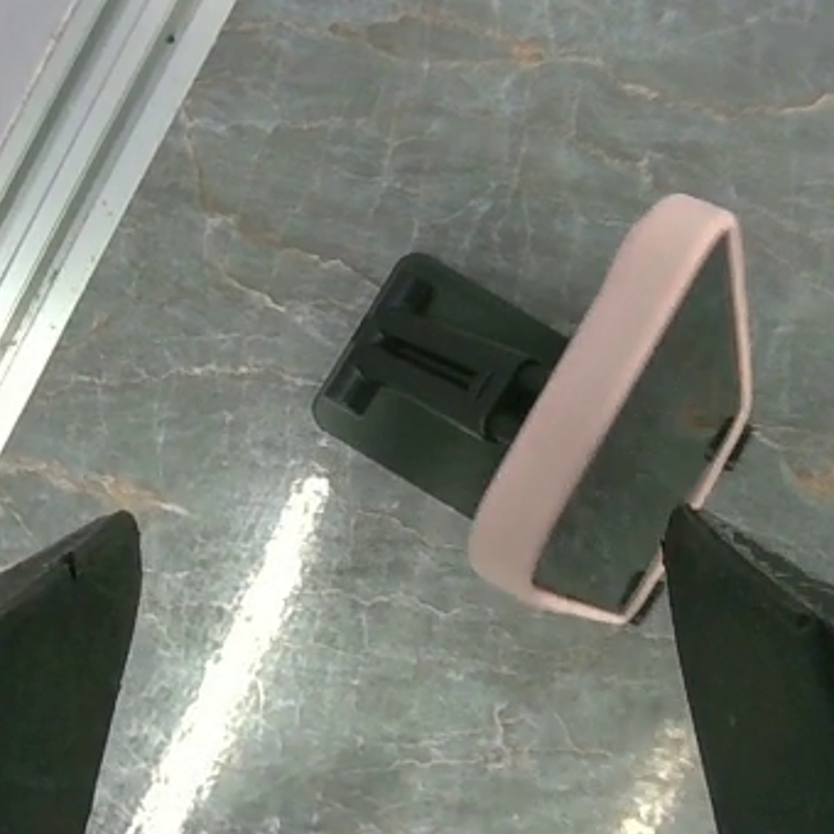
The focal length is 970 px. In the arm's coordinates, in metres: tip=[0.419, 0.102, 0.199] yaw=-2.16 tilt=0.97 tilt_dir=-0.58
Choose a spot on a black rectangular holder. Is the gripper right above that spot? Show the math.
Black rectangular holder: pixel (413, 378)
Spot straight below the gripper: (415, 519)
Error right in the image ≈ 0.000 m
Error up in the image ≈ 0.043 m
Image right, in the arm's axes = (cos(yaw), sin(yaw)) = (cos(-2.16), sin(-2.16)) = (-0.556, -0.831)
Image up, in the arm's axes = (-sin(yaw), cos(yaw)) = (0.831, -0.556)
Move = error right × image right + error up × image up = 0.000 × (-0.556, -0.831) + 0.043 × (0.831, -0.556) = (0.036, -0.024) m
New position = tip + move = (0.419, 0.102) + (0.036, -0.024) = (0.455, 0.078) m
Length of the move = √(0.036² + (-0.024)²) = 0.043 m
Lined up (within 0.02 m)? 0.043 ≥ 0.02, so no
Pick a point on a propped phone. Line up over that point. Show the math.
Propped phone: pixel (631, 418)
Spot straight below the gripper: (415, 519)
Error right in the image ≈ 0.039 m
Error up in the image ≈ 0.020 m
Image right, in the arm's axes = (cos(yaw), sin(yaw)) = (cos(-2.16), sin(-2.16)) = (-0.556, -0.831)
Image up, in the arm's axes = (-sin(yaw), cos(yaw)) = (0.831, -0.556)
Move = error right × image right + error up × image up = 0.039 × (-0.556, -0.831) + 0.020 × (0.831, -0.556) = (-0.005, -0.044) m
New position = tip + move = (0.419, 0.102) + (-0.005, -0.044) = (0.414, 0.058) m
Length of the move = √((-0.005)² + (-0.044)²) = 0.044 m
Lined up to begin with (within 0.02 m)? 0.044 ≥ 0.02, so no
